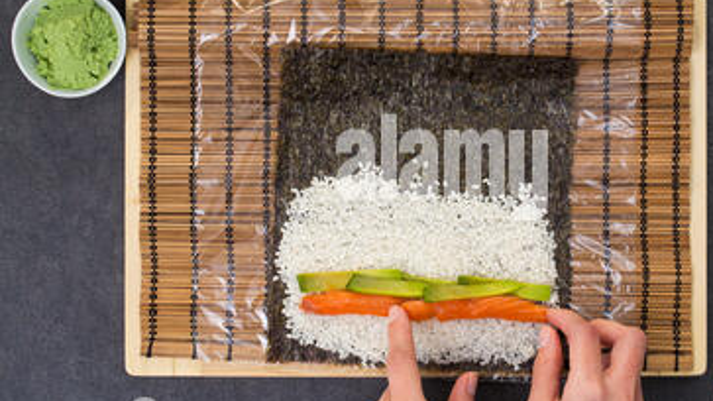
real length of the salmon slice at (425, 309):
0.151 metres
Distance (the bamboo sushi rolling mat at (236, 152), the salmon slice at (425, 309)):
0.157 metres
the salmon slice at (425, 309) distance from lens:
0.721 metres
